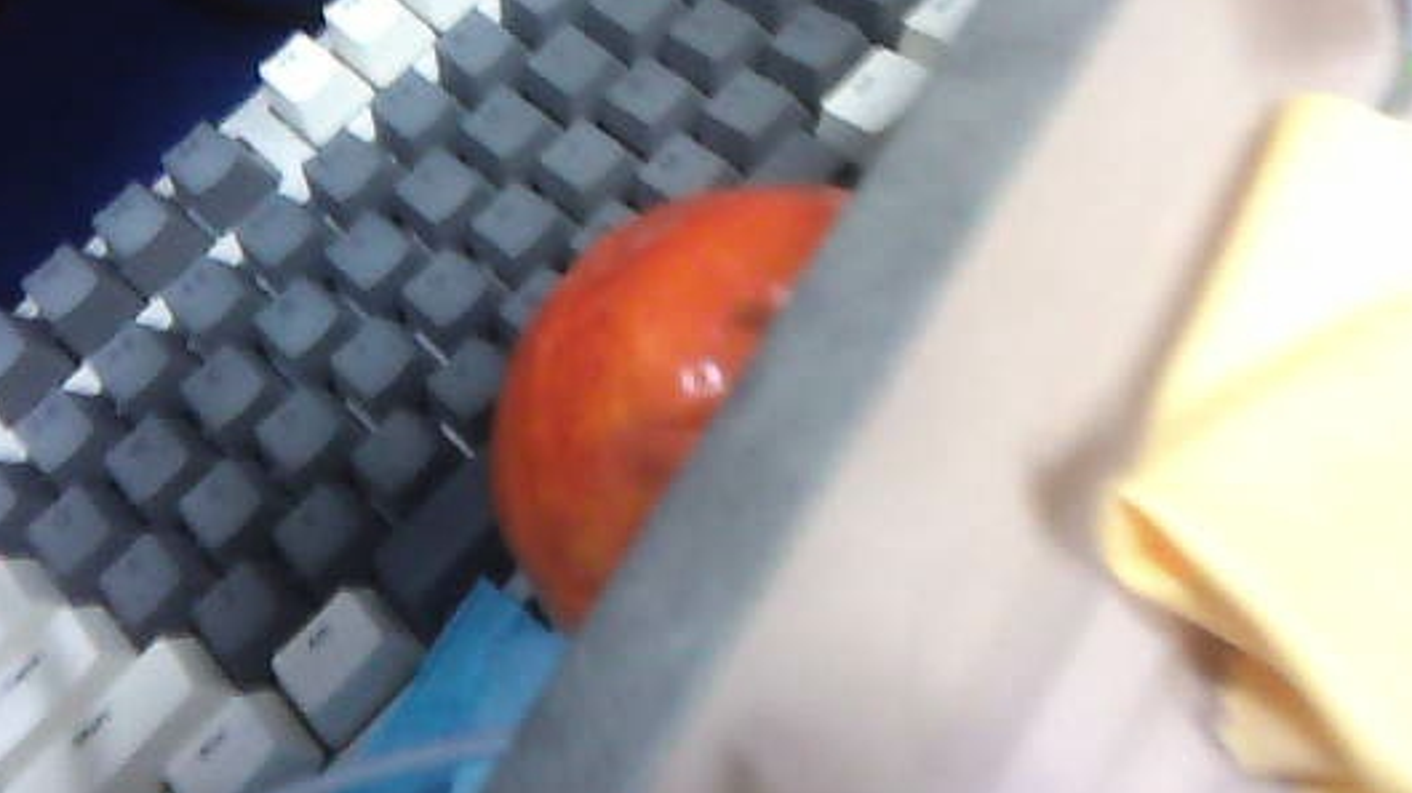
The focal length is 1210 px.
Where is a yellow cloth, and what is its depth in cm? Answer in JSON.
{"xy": [1295, 508], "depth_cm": 12.5}
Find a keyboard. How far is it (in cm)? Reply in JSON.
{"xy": [190, 495], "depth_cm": 23.0}
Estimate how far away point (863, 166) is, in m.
0.227
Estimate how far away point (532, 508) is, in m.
0.162
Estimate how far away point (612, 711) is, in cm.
10.6
